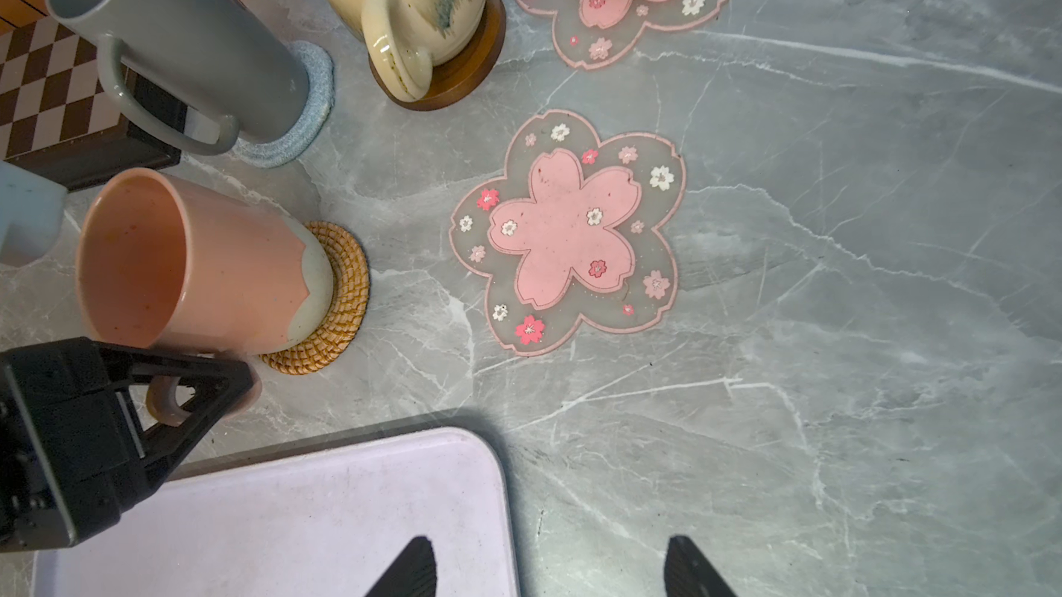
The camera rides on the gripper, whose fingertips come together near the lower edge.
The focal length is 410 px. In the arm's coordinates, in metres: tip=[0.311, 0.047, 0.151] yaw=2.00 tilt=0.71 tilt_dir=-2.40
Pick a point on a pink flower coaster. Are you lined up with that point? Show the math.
Pink flower coaster: at (552, 229)
Going straight down, the gripper lands at: (616, 480)
Error right in the picture ≈ -0.038 m
Error up in the picture ≈ 0.141 m
Picture right, in the arm's axes = (cos(yaw), sin(yaw)) = (cos(2.00), sin(2.00)) = (-0.416, 0.909)
Picture up, in the arm's axes = (-sin(yaw), cos(yaw)) = (-0.909, -0.416)
Move = error right * picture right + error up * picture up = -0.038 * (-0.416, 0.909) + 0.141 * (-0.909, -0.416) = (-0.112, -0.093) m
New position = tip + move = (0.311, 0.047) + (-0.112, -0.093) = (0.199, -0.046) m
Length of the move = sqrt((-0.112)^2 + (-0.093)^2) = 0.146 m
Lined up (within 0.02 m)? 0.146 >= 0.02, so no
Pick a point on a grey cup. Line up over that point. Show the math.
Grey cup: at (174, 26)
Going straight down, the gripper lands at: (616, 480)
Error right in the picture ≈ -0.248 m
Error up in the picture ≈ 0.243 m
Picture right, in the arm's axes = (cos(yaw), sin(yaw)) = (cos(2.00), sin(2.00)) = (-0.416, 0.909)
Picture up, in the arm's axes = (-sin(yaw), cos(yaw)) = (-0.909, -0.416)
Move = error right * picture right + error up * picture up = -0.248 * (-0.416, 0.909) + 0.243 * (-0.909, -0.416) = (-0.118, -0.327) m
New position = tip + move = (0.311, 0.047) + (-0.118, -0.327) = (0.193, -0.280) m
Length of the move = sqrt((-0.118)^2 + (-0.327)^2) = 0.348 m
Lined up to begin with (within 0.02 m)? 0.348 >= 0.02, so no
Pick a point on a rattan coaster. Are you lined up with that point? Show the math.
Rattan coaster: at (299, 360)
Going straight down, the gripper lands at: (616, 480)
Error right in the picture ≈ -0.218 m
Error up in the picture ≈ 0.067 m
Picture right, in the arm's axes = (cos(yaw), sin(yaw)) = (cos(2.00), sin(2.00)) = (-0.416, 0.909)
Picture up, in the arm's axes = (-sin(yaw), cos(yaw)) = (-0.909, -0.416)
Move = error right * picture right + error up * picture up = -0.218 * (-0.416, 0.909) + 0.067 * (-0.909, -0.416) = (0.030, -0.226) m
New position = tip + move = (0.311, 0.047) + (0.030, -0.226) = (0.341, -0.179) m
Length of the move = sqrt(0.030^2 + (-0.226)^2) = 0.228 m
Lined up (within 0.02 m)? 0.228 >= 0.02, so no
